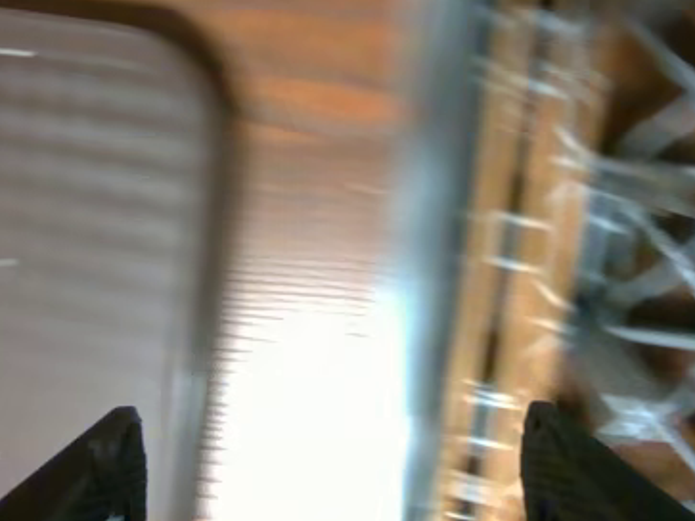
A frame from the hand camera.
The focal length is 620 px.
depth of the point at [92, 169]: 26 centimetres
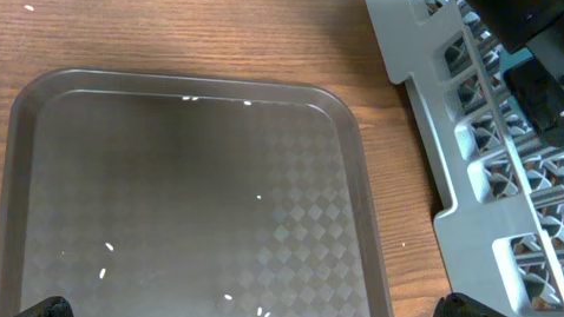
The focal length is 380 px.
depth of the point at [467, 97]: 37 centimetres
